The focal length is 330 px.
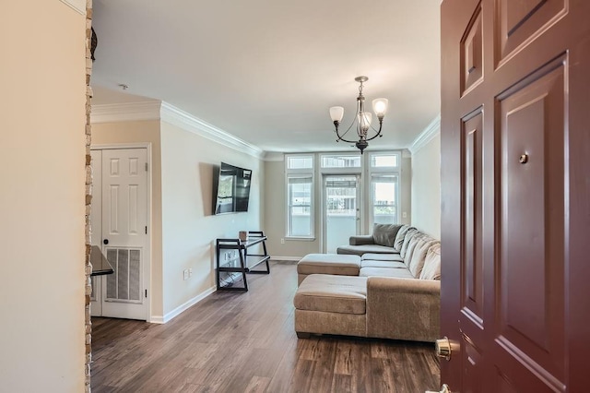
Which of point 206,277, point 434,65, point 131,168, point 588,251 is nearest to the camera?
point 588,251

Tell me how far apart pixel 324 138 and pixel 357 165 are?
1659 millimetres

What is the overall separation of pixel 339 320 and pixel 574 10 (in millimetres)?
3026

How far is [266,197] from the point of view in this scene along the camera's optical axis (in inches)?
300

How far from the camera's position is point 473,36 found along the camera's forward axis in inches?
33.7

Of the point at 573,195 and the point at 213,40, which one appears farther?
the point at 213,40

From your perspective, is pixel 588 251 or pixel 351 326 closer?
pixel 588 251

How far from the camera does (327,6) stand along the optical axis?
1809mm

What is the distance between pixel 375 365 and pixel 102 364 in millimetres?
2280

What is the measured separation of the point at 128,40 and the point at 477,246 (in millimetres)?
2352

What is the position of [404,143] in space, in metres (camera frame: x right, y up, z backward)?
(2.06, 1.00, -6.22)

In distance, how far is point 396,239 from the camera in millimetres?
5793

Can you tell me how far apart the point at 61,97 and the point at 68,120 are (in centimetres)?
10

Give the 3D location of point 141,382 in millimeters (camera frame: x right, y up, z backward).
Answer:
(-1161, -1405, -2496)

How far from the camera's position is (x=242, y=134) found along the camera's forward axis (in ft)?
17.6

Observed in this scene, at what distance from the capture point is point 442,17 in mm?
1092

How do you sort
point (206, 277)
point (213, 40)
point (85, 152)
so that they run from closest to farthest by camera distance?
point (85, 152)
point (213, 40)
point (206, 277)

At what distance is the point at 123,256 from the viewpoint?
379 centimetres

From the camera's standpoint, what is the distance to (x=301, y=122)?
4.49 meters

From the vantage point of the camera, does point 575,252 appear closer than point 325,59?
Yes

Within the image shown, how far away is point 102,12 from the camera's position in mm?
1852

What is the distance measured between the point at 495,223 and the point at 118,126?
3995mm

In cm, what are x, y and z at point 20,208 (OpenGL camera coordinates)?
(-105, -5, -126)
